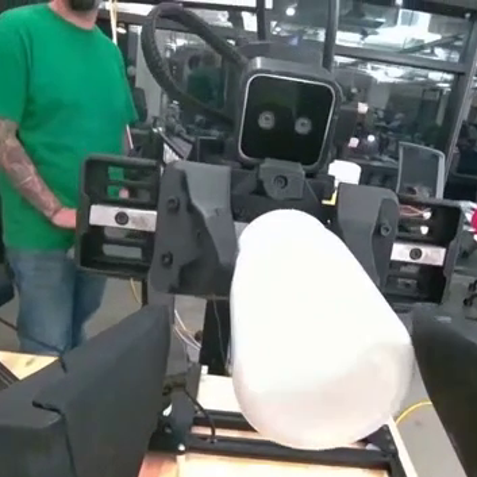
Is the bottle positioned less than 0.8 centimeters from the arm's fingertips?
no
